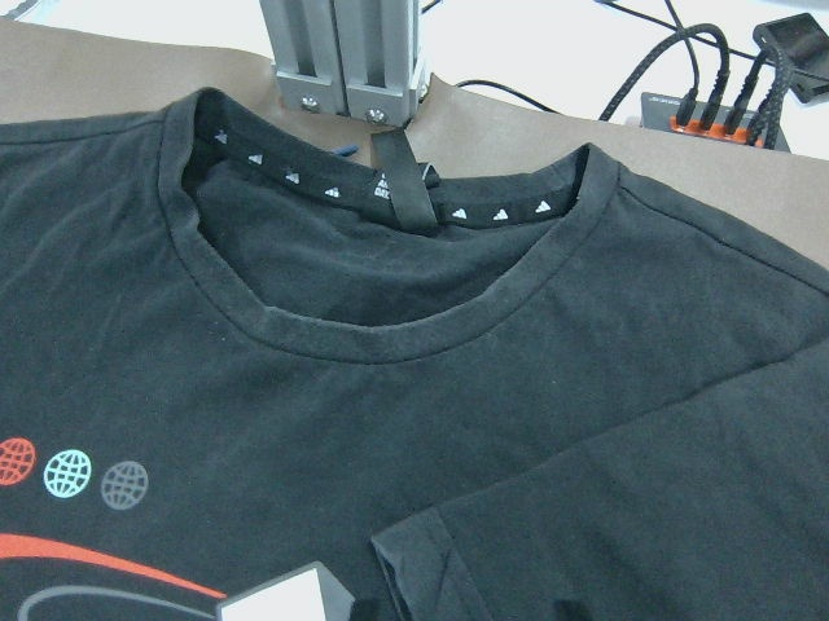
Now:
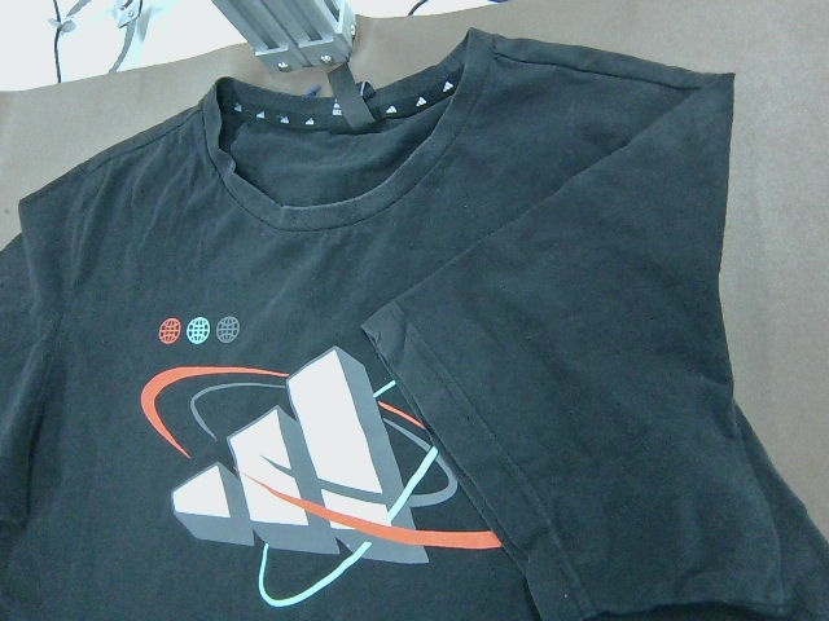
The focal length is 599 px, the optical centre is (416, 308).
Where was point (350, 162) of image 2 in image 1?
[390, 269]
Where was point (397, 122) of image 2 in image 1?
[463, 232]
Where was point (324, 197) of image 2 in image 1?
[339, 310]
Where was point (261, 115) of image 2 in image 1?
[256, 159]
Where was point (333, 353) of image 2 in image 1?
[312, 575]
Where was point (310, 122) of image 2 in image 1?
[333, 192]
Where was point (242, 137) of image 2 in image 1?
[219, 182]
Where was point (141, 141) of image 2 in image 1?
[43, 134]
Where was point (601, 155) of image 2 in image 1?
[749, 365]
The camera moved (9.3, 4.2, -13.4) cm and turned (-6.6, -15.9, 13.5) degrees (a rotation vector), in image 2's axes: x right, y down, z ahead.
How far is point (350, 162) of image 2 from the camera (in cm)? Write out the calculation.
In image 1: (390, 269)
Lens distortion: small
Corrected for the turn = (390, 269) rotated by (6.6, 15.9, -13.5) degrees = (541, 185)
Shift in x = 541 − 350 = 191 px
Pixels from centre = 541 − 416 = 125 px
Depth = (focal length × move right − pixels from centre × move ahead) ÷ shift = (599 × 9.3 − 125 × (-13.4)) ÷ 191 = (5570.7 − (-1675)) ÷ 191 = 7245.7 ÷ 191 = 37.9 cm
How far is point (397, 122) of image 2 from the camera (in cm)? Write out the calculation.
In image 1: (463, 232)
Lens distortion: small
Corrected for the turn = (463, 232) rotated by (6.6, 15.9, -13.5) degrees = (610, 124)
Shift in x = 610 − 397 = 213 px
Pixels from centre = 610 − 416 = 194 px
Depth = (focal length × move right − pixels from centre × move ahead) ÷ shift = (599 × 9.3 − 194 × (-13.4)) ÷ 213 = (5570.7 − (-2599.6)) ÷ 213 = 8170.3 ÷ 213 = 38.4 cm
